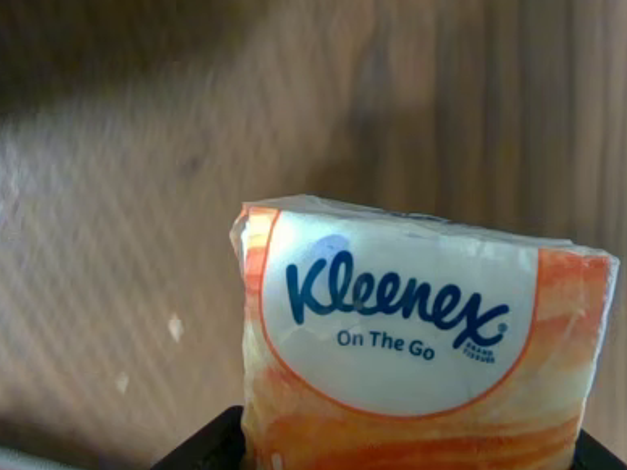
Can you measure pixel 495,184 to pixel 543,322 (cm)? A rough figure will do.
8 cm
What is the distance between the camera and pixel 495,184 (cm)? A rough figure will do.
13 cm
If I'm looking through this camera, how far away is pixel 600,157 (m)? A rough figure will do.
0.14 m
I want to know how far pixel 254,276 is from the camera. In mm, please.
71 mm
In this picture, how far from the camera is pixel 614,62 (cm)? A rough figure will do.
13 cm
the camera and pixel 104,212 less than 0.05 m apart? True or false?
false
